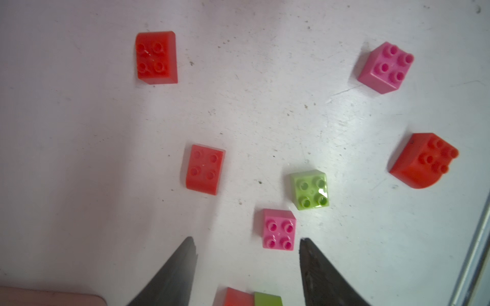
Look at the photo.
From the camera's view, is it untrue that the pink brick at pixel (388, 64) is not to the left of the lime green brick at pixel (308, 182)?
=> no
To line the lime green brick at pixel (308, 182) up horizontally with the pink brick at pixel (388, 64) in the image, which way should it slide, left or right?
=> right
